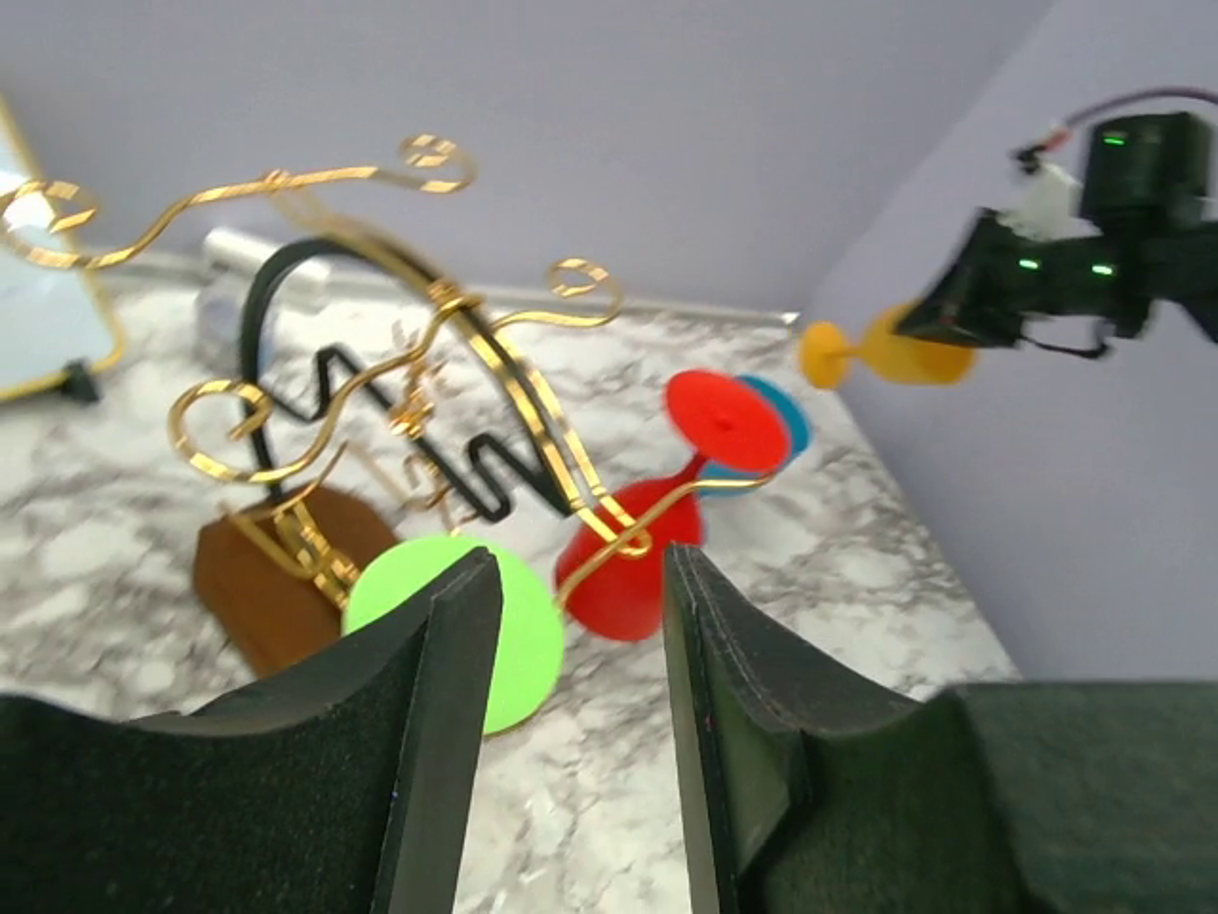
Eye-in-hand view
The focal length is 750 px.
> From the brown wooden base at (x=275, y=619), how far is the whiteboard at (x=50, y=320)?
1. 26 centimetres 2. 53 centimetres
1
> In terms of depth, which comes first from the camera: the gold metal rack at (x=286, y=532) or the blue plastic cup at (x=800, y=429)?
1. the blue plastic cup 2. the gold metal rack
2
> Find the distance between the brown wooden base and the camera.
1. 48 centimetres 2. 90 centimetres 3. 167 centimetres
1
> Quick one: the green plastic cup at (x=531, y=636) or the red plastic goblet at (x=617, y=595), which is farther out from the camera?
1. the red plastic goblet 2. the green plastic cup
1
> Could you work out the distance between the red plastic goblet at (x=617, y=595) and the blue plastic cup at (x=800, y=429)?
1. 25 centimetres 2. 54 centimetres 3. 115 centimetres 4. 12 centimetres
1
